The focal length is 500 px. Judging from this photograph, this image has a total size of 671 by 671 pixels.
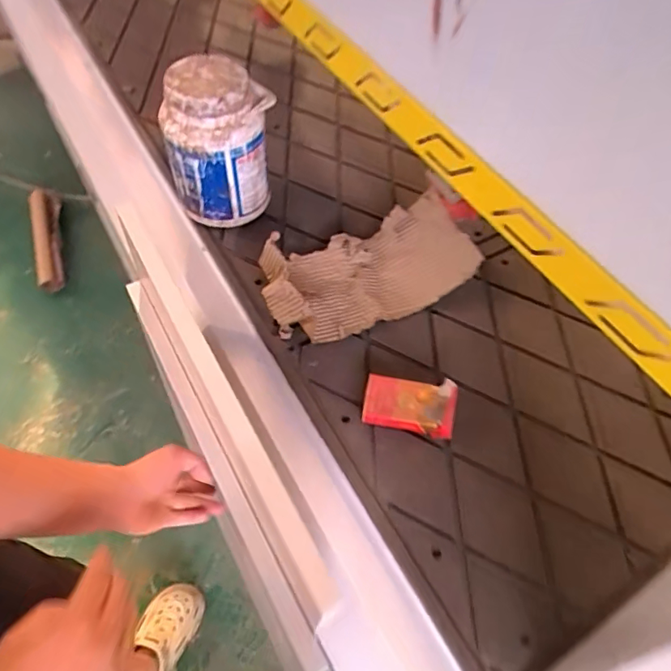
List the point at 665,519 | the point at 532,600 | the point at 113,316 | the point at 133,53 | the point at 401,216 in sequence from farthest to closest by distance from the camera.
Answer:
the point at 113,316, the point at 133,53, the point at 401,216, the point at 665,519, the point at 532,600

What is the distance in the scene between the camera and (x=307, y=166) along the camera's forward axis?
0.864 metres

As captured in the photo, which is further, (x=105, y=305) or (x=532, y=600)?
(x=105, y=305)

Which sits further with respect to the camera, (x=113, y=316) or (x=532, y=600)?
(x=113, y=316)

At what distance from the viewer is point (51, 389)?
4.969 feet

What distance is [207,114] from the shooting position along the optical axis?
0.611 meters

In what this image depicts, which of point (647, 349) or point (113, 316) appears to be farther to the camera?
point (113, 316)

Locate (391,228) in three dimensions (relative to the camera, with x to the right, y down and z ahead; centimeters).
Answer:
(8.0, -15.4, 72.3)

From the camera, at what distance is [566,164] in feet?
2.018

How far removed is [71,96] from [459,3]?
0.944 m

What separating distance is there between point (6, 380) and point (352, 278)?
52.31 inches

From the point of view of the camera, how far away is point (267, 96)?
2.125ft

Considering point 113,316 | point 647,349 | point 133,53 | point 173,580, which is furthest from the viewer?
point 113,316

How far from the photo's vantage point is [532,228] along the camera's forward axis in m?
0.439

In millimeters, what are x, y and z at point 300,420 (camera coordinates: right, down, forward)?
(-44, 106, 631)

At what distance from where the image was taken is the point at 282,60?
1.024 m

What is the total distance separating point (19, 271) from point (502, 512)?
1758 millimetres

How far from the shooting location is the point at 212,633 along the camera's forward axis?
1.177 meters

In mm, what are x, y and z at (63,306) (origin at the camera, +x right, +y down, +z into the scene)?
(-899, -95, 1665)

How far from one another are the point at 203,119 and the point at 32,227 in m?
1.449

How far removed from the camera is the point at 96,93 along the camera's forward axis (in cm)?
98.3

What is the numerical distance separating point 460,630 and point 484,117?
581 mm

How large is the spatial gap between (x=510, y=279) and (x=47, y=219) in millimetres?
1724
